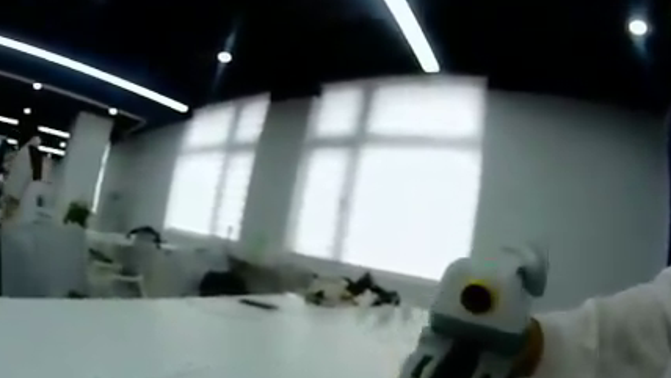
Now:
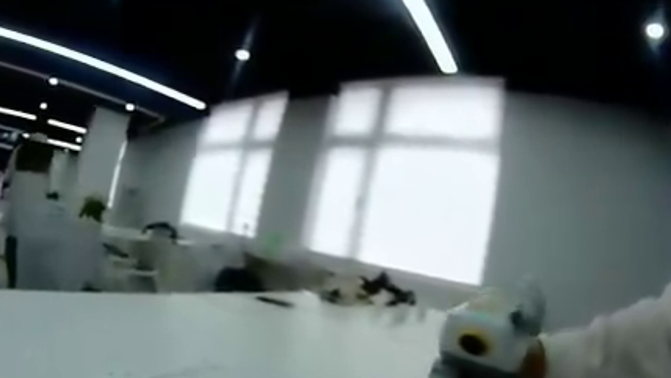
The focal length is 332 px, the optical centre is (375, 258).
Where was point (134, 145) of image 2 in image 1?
[116, 149]
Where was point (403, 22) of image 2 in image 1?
[385, 22]
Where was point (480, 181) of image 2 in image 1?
[463, 179]
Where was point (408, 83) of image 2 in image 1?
[390, 83]
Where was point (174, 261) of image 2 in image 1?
[159, 265]
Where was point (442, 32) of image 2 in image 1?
[424, 31]
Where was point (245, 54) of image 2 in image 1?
[227, 56]
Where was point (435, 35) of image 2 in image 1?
[416, 34]
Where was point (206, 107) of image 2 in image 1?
[188, 110]
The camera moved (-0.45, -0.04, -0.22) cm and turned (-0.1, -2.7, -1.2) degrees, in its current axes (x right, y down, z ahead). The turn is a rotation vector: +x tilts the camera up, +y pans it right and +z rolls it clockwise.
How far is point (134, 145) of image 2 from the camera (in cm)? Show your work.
Same point in image 1: (116, 149)
Lens distortion: too large to triangulate
Depth by eye ≈ 428.5 cm
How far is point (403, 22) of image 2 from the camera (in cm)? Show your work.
Same point in image 1: (385, 22)
Lens distortion: too large to triangulate
Depth by eye ≈ 225.3 cm
